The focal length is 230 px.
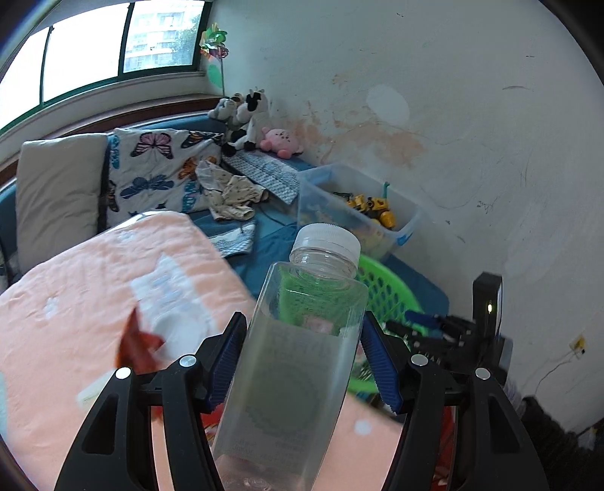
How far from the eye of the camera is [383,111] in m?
0.755

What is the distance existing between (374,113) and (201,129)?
87.8 centimetres

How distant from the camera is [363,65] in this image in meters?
0.690

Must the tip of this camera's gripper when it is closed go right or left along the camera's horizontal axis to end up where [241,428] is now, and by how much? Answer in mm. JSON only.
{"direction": "left", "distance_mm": 25}

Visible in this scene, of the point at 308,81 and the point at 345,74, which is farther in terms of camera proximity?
the point at 308,81

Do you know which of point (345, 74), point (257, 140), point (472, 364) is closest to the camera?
point (472, 364)

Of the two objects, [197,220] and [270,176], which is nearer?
[197,220]

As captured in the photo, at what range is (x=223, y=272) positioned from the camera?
0.366m

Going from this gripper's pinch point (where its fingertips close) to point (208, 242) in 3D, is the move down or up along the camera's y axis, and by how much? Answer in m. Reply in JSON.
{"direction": "up", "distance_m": 0.063}

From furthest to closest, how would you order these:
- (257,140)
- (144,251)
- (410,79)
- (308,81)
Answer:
(257,140) > (308,81) > (410,79) > (144,251)

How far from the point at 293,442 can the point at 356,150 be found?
1035mm

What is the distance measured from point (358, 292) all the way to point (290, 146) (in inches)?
43.51

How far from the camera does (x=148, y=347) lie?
0.207m

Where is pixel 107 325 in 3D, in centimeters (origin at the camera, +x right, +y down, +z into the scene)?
(-28.1, 10.0, 23.9)

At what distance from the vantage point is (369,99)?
76.3 centimetres

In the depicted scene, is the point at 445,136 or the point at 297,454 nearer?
the point at 297,454

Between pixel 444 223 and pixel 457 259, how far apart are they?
0.159 m

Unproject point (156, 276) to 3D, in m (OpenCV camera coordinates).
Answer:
(-0.236, 0.032, 0.327)

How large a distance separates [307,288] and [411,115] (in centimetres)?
90.1

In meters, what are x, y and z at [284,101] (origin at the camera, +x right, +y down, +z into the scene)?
(-0.086, -0.822, 1.031)

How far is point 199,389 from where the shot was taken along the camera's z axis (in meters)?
0.064

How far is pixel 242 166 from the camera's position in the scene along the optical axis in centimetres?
110.1

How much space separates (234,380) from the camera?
89mm

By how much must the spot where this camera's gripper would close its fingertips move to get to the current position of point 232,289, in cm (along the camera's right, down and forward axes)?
(-10.4, 1.5, 21.3)

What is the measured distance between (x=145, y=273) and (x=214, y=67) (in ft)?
4.752

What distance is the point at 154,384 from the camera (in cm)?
6.4

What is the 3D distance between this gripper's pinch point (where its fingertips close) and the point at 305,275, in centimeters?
3.3
